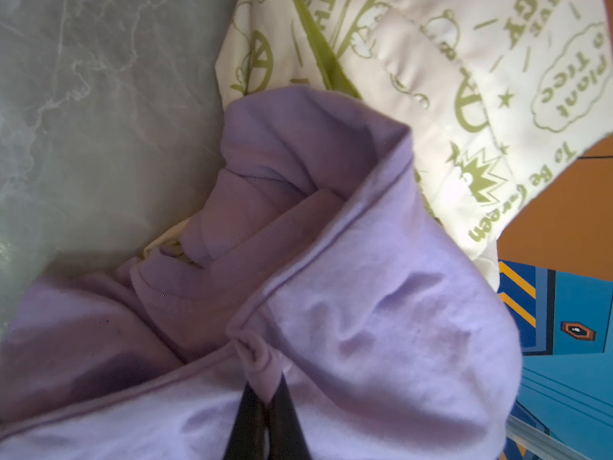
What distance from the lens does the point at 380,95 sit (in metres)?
0.144

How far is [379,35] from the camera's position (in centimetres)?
13.9

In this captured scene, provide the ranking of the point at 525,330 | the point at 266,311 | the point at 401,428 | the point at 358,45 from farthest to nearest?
the point at 525,330 > the point at 358,45 > the point at 401,428 > the point at 266,311

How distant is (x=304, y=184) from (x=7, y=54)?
0.147 meters

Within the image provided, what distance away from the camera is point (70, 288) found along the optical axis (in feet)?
0.403

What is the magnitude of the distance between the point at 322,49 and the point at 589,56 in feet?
0.453

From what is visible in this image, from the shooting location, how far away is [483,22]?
141mm

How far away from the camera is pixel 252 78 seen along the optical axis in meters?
0.144

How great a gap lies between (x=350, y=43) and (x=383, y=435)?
0.166m

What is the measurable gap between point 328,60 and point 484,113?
86mm

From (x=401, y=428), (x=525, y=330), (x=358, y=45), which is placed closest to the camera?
(x=401, y=428)

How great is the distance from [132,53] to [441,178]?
18.2 cm

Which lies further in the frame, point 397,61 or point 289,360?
point 397,61

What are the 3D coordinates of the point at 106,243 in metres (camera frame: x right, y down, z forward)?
(-0.114, 0.007, 0.140)

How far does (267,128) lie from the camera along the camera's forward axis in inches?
5.40

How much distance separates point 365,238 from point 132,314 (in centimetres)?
12.1

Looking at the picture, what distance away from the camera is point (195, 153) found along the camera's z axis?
166 millimetres

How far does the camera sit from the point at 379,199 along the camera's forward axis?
0.323 ft

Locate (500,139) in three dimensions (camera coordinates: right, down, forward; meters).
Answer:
(0.106, -0.047, 0.168)

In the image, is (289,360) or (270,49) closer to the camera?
(289,360)

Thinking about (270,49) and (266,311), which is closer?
(266,311)

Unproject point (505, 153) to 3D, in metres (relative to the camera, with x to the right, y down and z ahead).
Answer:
(0.111, -0.041, 0.172)

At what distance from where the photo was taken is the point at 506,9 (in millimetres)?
143
